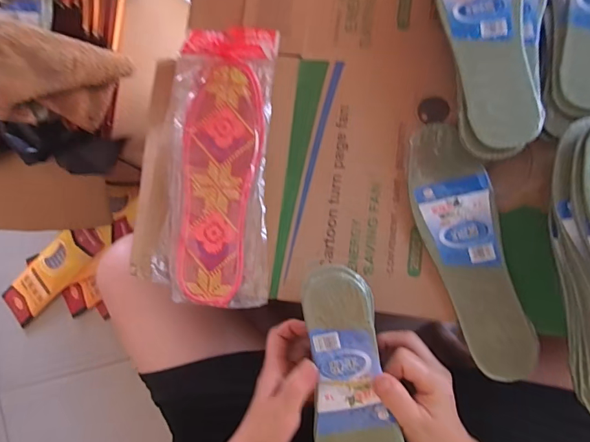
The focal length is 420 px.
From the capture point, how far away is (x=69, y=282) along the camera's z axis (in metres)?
0.962

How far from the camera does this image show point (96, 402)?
1033mm

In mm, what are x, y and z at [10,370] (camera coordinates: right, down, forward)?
(-685, 360, 967)

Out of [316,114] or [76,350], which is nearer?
[316,114]

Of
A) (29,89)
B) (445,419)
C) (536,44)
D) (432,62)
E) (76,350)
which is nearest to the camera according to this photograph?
(445,419)

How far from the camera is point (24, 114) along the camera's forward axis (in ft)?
1.968

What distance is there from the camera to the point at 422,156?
0.452 metres

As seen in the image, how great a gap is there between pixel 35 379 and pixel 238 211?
878mm

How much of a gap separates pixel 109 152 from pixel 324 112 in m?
0.376

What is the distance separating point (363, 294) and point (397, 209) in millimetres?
112

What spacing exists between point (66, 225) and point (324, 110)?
0.653 metres

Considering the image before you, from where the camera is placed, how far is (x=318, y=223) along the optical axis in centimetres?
45.5

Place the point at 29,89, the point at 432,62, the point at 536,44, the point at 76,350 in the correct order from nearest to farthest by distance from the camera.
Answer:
1. the point at 536,44
2. the point at 432,62
3. the point at 29,89
4. the point at 76,350

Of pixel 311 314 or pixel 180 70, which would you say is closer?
pixel 311 314

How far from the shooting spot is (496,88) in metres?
0.418

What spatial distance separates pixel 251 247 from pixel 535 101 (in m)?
0.306

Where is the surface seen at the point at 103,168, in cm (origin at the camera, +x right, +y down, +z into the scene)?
(-30.8, -8.5, 65.6)

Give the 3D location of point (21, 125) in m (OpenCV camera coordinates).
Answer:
(-0.430, -0.150, 0.632)

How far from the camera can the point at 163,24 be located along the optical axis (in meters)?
0.770

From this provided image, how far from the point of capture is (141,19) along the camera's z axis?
75.0cm

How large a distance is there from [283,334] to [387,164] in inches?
8.26

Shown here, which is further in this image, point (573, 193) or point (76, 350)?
point (76, 350)

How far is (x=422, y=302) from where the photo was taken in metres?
0.431
